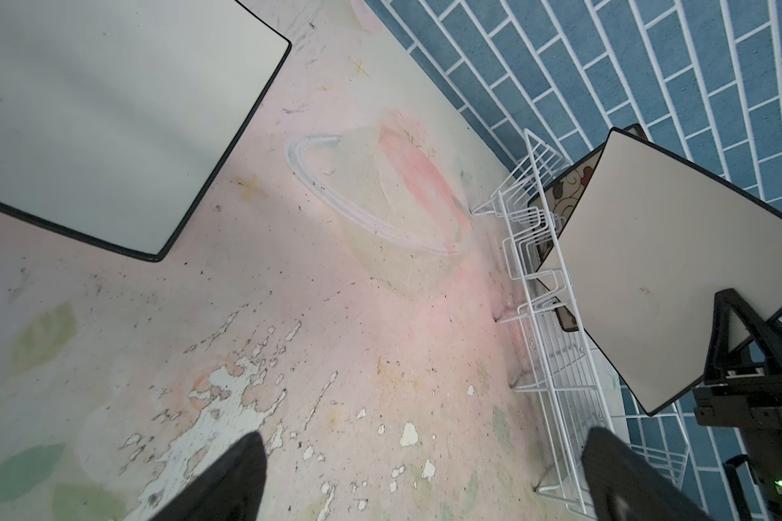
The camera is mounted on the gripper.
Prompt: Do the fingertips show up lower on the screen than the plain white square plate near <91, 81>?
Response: Yep.

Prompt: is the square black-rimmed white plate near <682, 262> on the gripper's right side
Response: Yep

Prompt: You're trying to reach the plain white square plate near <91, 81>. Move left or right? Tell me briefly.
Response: Left for the plain white square plate near <91, 81>.

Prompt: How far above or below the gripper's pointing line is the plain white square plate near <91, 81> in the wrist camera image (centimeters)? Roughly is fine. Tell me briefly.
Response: Moving 8 cm up aligns it.

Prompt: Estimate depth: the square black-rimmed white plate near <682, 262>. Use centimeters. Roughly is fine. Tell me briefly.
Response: About 32 cm from the camera.

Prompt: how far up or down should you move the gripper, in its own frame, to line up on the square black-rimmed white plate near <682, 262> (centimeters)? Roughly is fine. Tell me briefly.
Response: The gripper should go 6 cm down.

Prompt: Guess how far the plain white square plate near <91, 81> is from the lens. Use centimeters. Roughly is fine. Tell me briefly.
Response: I'd say 20 cm.

